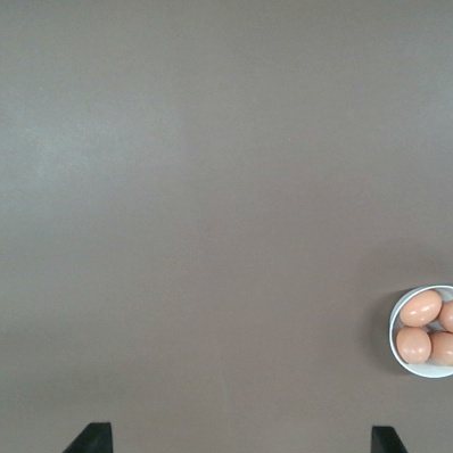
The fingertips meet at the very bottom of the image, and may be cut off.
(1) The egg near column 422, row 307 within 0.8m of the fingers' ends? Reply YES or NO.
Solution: YES.
